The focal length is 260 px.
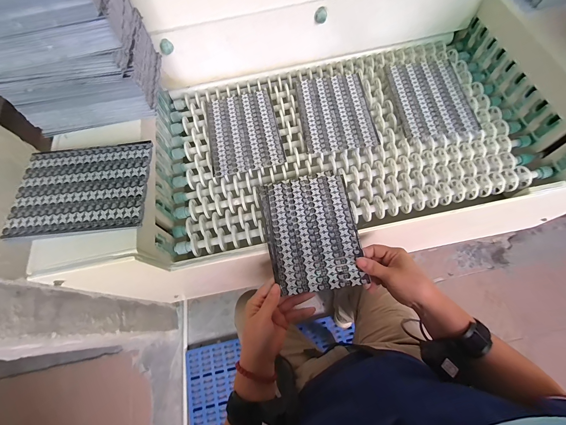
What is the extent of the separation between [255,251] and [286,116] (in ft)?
0.998

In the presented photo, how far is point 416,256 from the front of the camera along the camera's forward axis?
4.443 feet

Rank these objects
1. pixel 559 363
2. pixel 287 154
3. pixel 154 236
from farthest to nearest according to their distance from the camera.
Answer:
pixel 559 363
pixel 287 154
pixel 154 236

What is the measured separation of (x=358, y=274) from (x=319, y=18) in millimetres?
478

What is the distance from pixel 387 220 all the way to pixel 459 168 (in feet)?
0.542

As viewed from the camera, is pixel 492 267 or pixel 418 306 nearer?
pixel 418 306

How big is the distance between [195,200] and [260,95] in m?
0.274

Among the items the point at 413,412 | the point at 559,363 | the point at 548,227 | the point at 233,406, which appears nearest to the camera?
the point at 413,412

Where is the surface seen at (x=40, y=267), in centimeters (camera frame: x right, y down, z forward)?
(-33.8, 7.6, 36.2)

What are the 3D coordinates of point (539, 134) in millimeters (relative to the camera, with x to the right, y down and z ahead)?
(478, -145, 483)

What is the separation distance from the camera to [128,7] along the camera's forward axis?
404mm

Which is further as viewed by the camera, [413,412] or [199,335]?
[199,335]

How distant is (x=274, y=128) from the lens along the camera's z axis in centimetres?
53.2

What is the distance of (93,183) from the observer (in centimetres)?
38.6

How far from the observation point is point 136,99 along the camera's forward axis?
0.416 meters

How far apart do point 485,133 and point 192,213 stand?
0.577 metres

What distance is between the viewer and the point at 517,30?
48.2 cm

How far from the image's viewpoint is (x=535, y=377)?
0.334 metres

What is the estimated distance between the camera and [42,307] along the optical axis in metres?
0.626

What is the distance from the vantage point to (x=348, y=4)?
19.78 inches

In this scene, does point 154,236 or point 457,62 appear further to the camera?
point 457,62

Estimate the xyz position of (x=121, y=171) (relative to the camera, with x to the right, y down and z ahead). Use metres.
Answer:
(-0.244, -0.062, 0.391)

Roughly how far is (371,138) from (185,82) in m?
0.419
